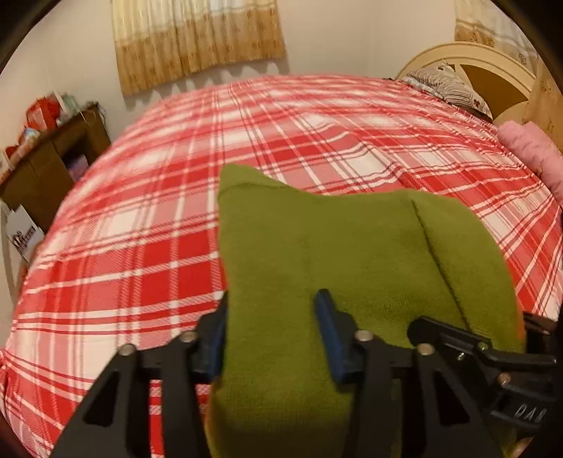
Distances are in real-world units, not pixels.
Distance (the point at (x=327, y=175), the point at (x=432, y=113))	627 mm.
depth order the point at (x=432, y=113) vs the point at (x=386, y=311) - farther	The point at (x=432, y=113).
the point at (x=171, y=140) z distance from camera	381 mm.
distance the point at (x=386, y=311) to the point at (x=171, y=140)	466 mm.
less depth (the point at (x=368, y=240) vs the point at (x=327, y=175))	The point at (x=368, y=240).
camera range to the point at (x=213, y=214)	211 mm.
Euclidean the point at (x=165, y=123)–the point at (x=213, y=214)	496 mm.
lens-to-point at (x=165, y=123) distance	500 mm.
